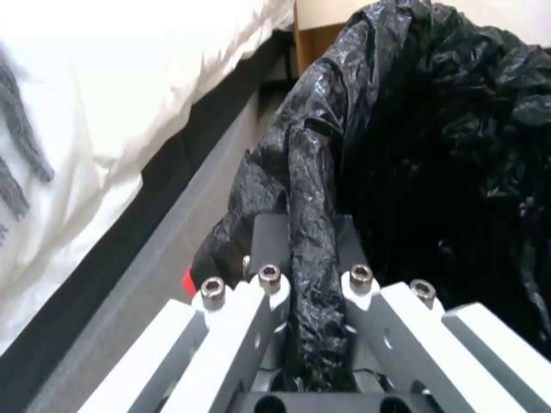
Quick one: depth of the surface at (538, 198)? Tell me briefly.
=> Looks like 17 cm.
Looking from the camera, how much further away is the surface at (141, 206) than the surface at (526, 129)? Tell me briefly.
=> Roughly 29 cm farther from the camera.
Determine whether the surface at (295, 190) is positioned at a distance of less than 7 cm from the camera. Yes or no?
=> no
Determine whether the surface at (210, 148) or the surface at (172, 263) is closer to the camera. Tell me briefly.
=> The surface at (172, 263).
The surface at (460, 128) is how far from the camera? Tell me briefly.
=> It's roughly 17 cm from the lens.
